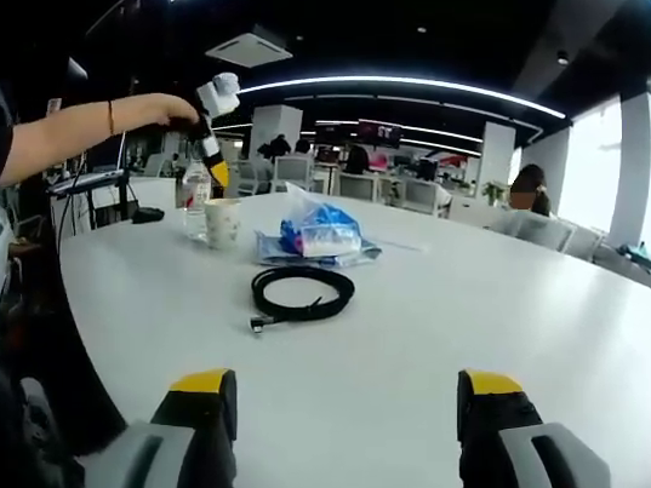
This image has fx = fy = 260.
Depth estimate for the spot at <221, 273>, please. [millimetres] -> 356 millimetres.
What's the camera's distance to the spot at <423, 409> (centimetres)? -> 15.8 centimetres.
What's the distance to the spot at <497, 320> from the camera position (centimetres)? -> 28.7 centimetres.
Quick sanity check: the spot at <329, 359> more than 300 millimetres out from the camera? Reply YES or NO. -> NO.
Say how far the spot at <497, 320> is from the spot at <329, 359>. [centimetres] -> 24.7 centimetres.
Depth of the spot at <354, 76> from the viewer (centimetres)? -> 392.8 centimetres.
